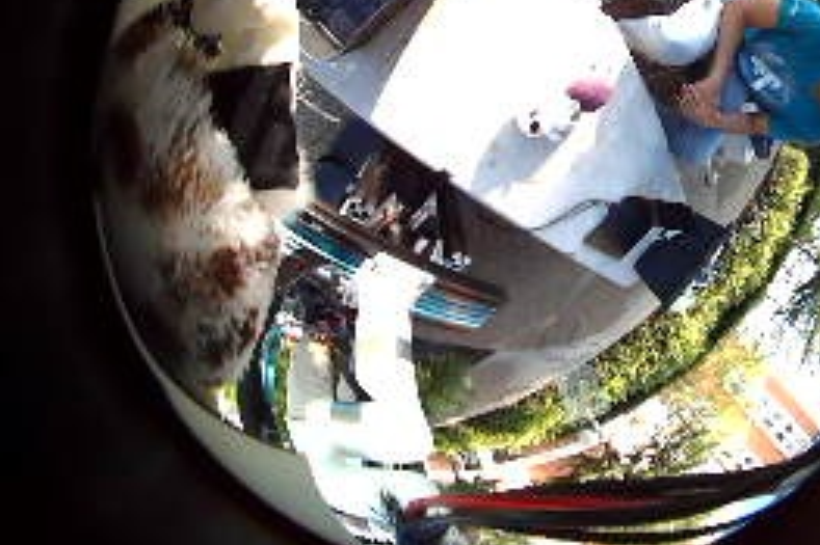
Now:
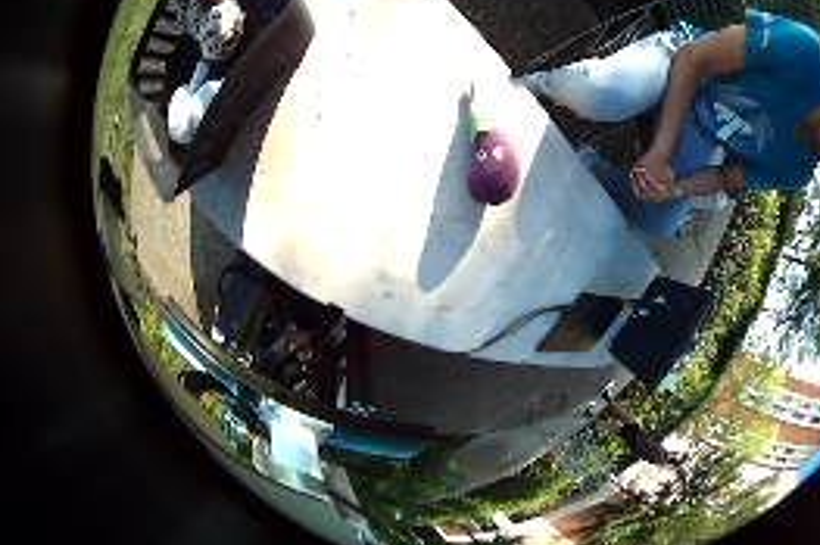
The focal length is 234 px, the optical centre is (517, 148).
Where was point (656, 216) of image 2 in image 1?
[693, 150]
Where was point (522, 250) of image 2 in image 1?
[591, 144]
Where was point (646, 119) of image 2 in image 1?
[702, 66]
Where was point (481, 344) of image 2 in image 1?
[548, 222]
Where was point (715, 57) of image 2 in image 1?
[755, 15]
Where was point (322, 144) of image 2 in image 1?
[468, 36]
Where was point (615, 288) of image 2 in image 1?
[650, 204]
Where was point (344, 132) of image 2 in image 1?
[486, 29]
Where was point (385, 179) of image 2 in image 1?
[511, 68]
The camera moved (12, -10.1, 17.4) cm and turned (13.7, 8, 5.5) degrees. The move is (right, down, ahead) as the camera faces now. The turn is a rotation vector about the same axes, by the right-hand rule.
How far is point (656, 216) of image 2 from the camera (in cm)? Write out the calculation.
Same point in image 1: (693, 150)
Lens distortion: too large to triangulate
Depth by eye: about 69.7 cm
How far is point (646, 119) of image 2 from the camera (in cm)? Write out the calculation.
Same point in image 1: (702, 66)
Lens distortion: too large to triangulate
Depth by eye: about 72.4 cm
